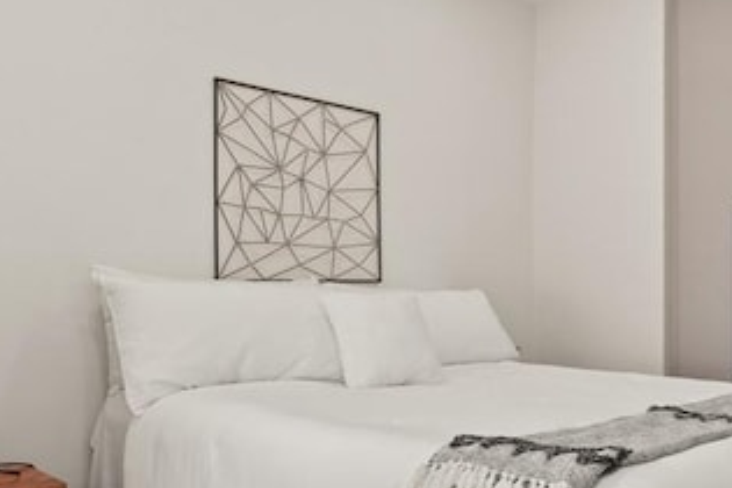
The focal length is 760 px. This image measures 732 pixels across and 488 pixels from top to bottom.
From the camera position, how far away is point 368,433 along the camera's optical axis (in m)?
1.56

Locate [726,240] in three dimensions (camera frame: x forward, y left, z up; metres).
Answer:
(3.26, -1.64, 0.03)

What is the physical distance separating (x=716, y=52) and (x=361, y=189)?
1737mm

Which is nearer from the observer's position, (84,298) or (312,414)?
(312,414)

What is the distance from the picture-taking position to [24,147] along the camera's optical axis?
8.23ft

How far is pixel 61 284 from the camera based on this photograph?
8.34 ft

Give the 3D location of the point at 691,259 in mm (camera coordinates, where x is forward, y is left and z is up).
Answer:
(3397, -1530, -62)

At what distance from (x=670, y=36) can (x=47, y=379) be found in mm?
2961

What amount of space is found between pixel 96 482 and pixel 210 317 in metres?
0.61

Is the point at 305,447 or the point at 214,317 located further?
the point at 214,317

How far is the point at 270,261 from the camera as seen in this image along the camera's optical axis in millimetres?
3013

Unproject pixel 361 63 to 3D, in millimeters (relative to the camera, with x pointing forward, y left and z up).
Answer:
(3349, -5, 736)

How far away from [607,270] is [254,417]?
2337 millimetres

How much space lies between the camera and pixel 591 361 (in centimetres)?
369

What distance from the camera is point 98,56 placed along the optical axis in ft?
8.77

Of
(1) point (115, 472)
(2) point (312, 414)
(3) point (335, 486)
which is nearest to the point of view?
(3) point (335, 486)

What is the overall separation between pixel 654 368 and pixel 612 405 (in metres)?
1.69

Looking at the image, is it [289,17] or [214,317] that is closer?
[214,317]

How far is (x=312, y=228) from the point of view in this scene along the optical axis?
10.3 feet

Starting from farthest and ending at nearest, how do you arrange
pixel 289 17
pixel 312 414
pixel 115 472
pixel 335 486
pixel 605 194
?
pixel 605 194
pixel 289 17
pixel 115 472
pixel 312 414
pixel 335 486

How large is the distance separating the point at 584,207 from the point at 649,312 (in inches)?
25.8

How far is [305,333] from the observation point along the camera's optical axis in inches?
98.8

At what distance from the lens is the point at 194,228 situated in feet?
9.28
